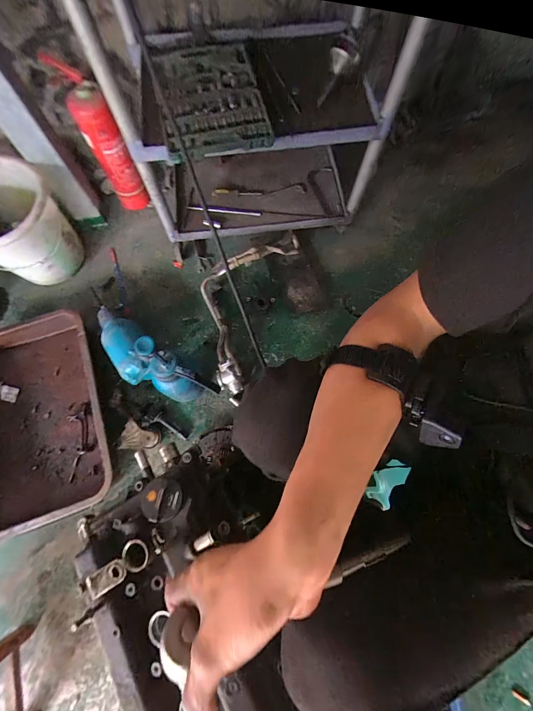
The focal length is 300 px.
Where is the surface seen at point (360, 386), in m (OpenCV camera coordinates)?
(0.075, 0.025, 0.241)

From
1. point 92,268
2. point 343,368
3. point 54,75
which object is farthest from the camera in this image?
point 92,268

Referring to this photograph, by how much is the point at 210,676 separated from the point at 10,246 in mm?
1225

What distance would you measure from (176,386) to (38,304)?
816 millimetres

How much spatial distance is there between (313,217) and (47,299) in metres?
1.14

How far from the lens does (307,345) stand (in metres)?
1.19

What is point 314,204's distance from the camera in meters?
1.26

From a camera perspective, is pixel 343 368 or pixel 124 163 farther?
pixel 124 163

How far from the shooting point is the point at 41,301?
4.046 feet

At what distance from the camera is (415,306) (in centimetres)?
26.3

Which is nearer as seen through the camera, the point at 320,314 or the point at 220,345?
the point at 220,345

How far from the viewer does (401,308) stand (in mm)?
268

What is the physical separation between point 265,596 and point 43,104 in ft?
4.76

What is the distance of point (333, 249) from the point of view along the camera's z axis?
1371mm

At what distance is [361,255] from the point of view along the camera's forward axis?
1.45m

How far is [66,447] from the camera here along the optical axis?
1.02m

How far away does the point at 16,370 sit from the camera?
3.548 feet

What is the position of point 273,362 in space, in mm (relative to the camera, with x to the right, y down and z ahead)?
(29, 27, 1143)

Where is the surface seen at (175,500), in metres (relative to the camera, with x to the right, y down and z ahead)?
(-0.119, 0.190, 0.401)

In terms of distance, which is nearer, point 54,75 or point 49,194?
point 54,75

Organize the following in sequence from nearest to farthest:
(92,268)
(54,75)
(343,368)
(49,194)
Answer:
(343,368)
(54,75)
(49,194)
(92,268)

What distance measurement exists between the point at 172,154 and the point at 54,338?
772 millimetres

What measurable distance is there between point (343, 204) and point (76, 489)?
1.43 metres
